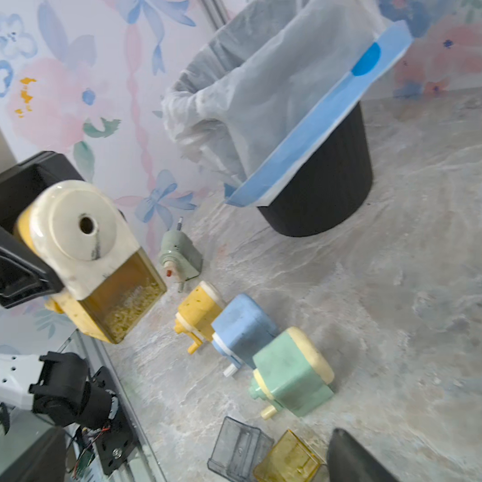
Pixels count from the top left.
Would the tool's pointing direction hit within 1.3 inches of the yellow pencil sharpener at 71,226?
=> No
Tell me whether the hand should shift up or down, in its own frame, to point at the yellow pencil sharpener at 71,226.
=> Up
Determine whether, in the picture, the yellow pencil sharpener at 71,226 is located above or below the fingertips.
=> Above
